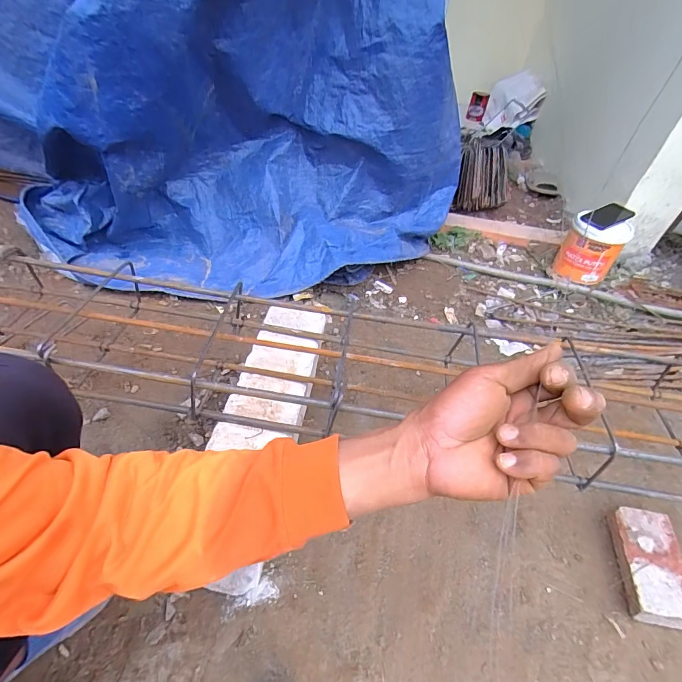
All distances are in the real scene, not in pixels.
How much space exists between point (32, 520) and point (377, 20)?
103.6 cm

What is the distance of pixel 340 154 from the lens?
102.6 centimetres

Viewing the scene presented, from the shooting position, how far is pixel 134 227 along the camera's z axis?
0.981 metres

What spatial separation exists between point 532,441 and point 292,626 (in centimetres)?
44.9

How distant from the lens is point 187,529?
256 mm

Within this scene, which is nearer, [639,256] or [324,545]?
[324,545]

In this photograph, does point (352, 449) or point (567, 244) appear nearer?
point (352, 449)

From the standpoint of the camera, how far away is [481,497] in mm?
254

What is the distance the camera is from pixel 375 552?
0.589 meters

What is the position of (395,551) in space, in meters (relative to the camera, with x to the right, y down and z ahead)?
(0.084, 0.326, 0.594)

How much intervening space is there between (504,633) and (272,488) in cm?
48.8

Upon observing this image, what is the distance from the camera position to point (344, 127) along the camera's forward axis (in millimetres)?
965

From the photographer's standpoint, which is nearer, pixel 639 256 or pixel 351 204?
pixel 351 204

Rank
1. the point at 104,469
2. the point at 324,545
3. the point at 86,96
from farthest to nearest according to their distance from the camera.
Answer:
1. the point at 86,96
2. the point at 324,545
3. the point at 104,469

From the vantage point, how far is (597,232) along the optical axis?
1.107m

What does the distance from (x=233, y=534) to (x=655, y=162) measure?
1426 mm

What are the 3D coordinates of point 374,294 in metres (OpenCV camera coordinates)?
(0.090, -0.125, 1.041)

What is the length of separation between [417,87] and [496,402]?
0.910m

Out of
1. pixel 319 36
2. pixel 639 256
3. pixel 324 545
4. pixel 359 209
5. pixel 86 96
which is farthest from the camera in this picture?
pixel 639 256

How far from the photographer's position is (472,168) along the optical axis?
1.340 metres

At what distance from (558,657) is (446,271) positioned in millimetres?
903

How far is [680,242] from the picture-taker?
1.331 metres

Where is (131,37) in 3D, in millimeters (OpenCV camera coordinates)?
(-351, -506, 646)
